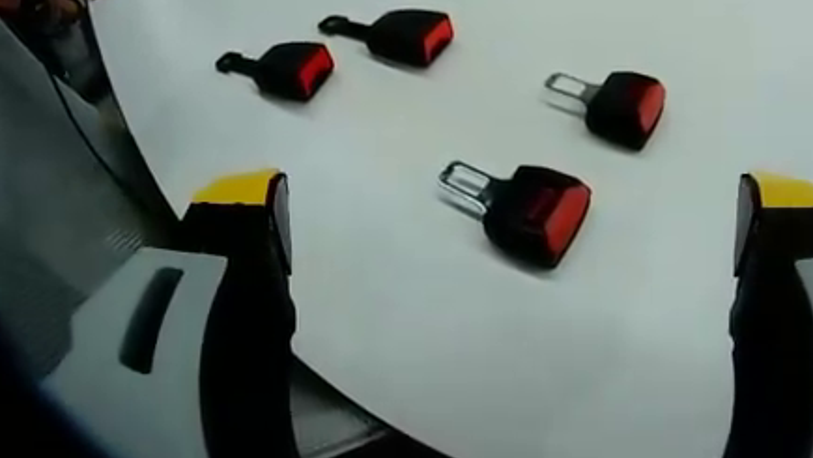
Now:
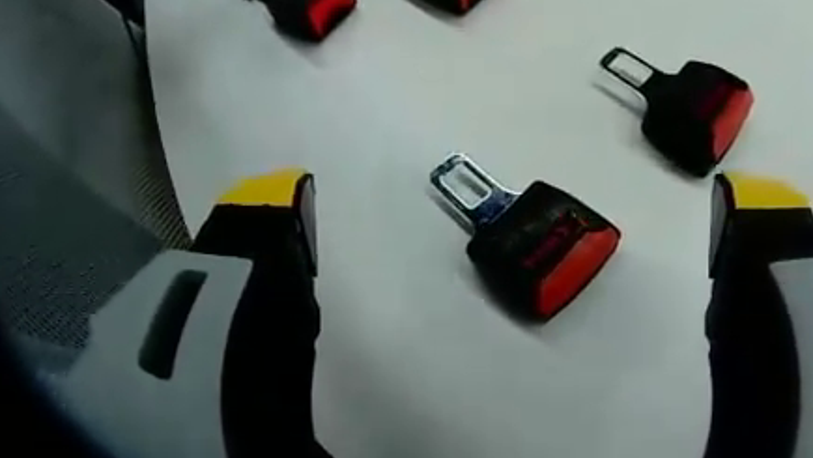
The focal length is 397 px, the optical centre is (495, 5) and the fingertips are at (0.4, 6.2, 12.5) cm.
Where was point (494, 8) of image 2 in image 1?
[451, 59]
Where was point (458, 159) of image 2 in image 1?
[457, 163]
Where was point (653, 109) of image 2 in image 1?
[591, 110]
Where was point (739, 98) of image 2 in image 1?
[653, 90]
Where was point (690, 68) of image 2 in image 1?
[613, 77]
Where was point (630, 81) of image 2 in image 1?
[570, 94]
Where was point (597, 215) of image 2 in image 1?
[572, 179]
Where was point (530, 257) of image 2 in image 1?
[532, 213]
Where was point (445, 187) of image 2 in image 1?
[453, 184]
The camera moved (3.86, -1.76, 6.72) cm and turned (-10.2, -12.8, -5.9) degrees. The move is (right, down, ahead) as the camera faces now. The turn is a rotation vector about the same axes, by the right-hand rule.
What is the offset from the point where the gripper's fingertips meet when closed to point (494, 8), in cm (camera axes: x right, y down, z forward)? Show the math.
Same point in image 1: (451, 59)
Lens distortion: small
Without the rotation = (451, 59) rotated by (10.2, 12.8, 5.9) degrees = (538, -12)
Disparity in x = 538 - 494 = 44 px
Pixels from centre = 538 - 495 = 43 px
Depth = (focal length · move right - pixels from centre · move ahead) / disparity = (397 · 3.86 - 43 · 6.72) / 44 = (1532.42 - 288.96) / 44 = 1243.46 / 44 = 28.3 cm
Right of the camera = (x - centre x) · depth / focal length = (494 - 495) · 28.3 / 397 = -0.1 cm
Down from the camera = (y - centre y) · depth / focal length = (8 - 5) · 28.3 / 397 = 0.2 cm
Offset = (right, down, depth) - fingertips = (-0.1, 0.2, 28.3) - (0.4, 6.2, 12.5) = (-0.5, -6.0, 15.8) cm
Between the fingers? no
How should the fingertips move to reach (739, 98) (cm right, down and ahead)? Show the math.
Same point in image 1: (653, 90)
Lens distortion: too large to triangulate
Estimated depth ≈ 16.6 cm
Right of the camera ≈ 12.1 cm
Down from the camera ≈ 4.6 cm
Offset = (right, down, depth) - fingertips = (12.1, 4.6, 16.6) - (0.4, 6.2, 12.5) = (11.7, -1.6, 4.1) cm
Between the fingers? no
